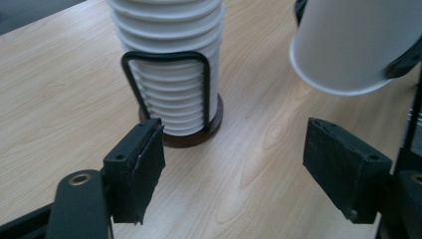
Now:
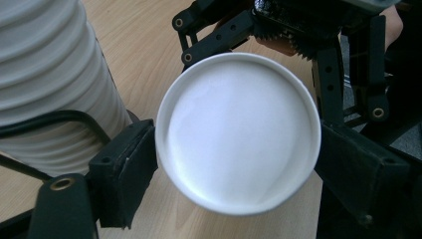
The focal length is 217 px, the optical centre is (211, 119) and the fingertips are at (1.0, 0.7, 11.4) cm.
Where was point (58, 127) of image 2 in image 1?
[186, 65]
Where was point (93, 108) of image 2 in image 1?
[211, 57]
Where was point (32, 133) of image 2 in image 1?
[165, 64]
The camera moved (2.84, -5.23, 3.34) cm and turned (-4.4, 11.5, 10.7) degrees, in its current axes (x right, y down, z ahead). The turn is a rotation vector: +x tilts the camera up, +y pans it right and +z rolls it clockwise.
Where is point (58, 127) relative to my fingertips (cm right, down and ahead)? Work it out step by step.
Same point in image 1: (186, 65)
Lens distortion: small
With the camera's turn undone = (186, 65) rotated by (4.4, -11.5, -10.7) degrees = (127, 54)
Parallax in y = 54 − 127 = -73 px
Pixels from centre = 54 − 119 = -65 px
Depth = (focal length × move down − pixels from centre × move ahead) ÷ parallax = (217 × (-5.23) − (-65) × 3.34) ÷ (-73) = (-1134.91 − (-217.1)) ÷ (-73) = -917.81 ÷ (-73) = 12.6 cm
Right of the camera = (x − centre x) × depth ÷ focal length = (58 − 211) × 12.6 ÷ 217 = -8.9 cm
Down from the camera = (y − centre y) × depth ÷ focal length = (127 − 119) × 12.6 ÷ 217 = 0.5 cm
From the fingertips = (right, down, depth) − fingertips = (-8.9, 0.5, 12.6) − (1.0, 0.7, 11.4) = (-9.9, -0.2, 1.2) cm
If I closed now, would that point be between the fingertips? no
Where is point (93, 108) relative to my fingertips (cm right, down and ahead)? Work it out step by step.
Same point in image 1: (211, 57)
Lens distortion: small
With the camera's turn undone = (211, 57) rotated by (4.4, -11.5, -10.7) degrees = (153, 42)
Parallax in y = 42 − 108 = -66 px
Pixels from centre = 42 − 119 = -77 px
Depth = (focal length × move down − pixels from centre × move ahead) ÷ parallax = (217 × (-5.23) − (-77) × 3.34) ÷ (-66) = (-1134.91 − (-257.18)) ÷ (-66) = -877.73 ÷ (-66) = 13.3 cm
Right of the camera = (x − centre x) × depth ÷ focal length = (93 − 211) × 13.3 ÷ 217 = -7.2 cm
Down from the camera = (y − centre y) × depth ÷ focal length = (108 − 119) × 13.3 ÷ 217 = -0.7 cm
From the fingertips = (right, down, depth) − fingertips = (-7.2, -0.7, 13.3) − (1.0, 0.7, 11.4) = (-8.2, -1.4, 1.9) cm
If I closed now, would that point be between the fingertips? no
